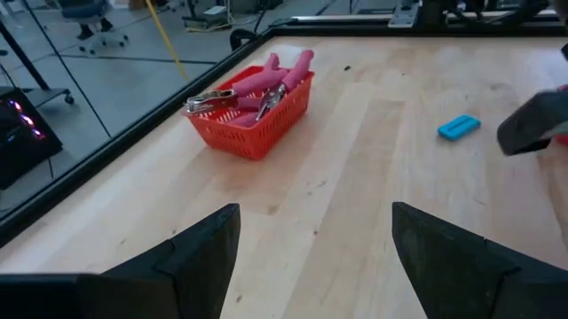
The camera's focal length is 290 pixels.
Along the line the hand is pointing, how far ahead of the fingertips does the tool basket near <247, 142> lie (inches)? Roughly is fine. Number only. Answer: 9
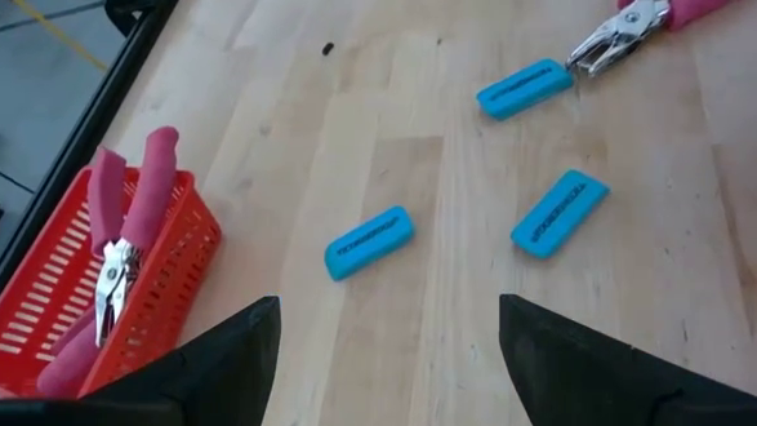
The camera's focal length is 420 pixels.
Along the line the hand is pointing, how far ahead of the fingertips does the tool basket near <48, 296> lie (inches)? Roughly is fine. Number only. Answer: 6
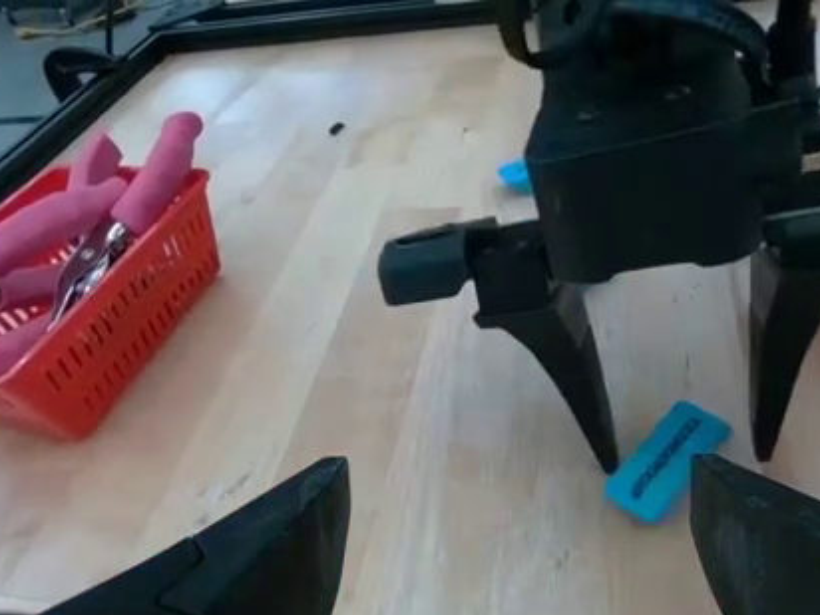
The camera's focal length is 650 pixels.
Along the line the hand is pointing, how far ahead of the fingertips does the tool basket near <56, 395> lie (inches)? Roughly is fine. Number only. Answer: 6
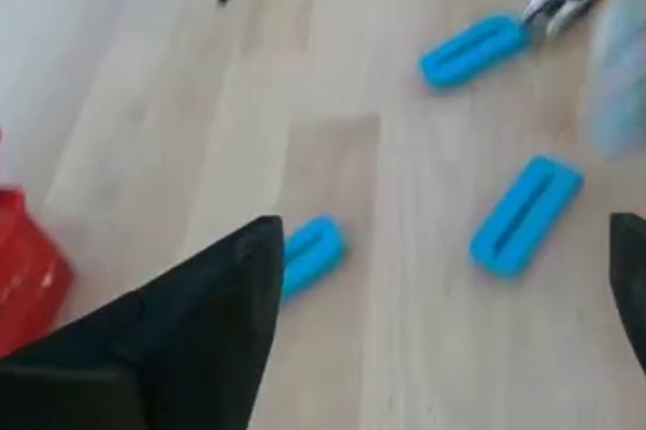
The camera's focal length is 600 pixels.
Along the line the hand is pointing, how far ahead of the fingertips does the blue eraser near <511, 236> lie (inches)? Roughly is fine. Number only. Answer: 4
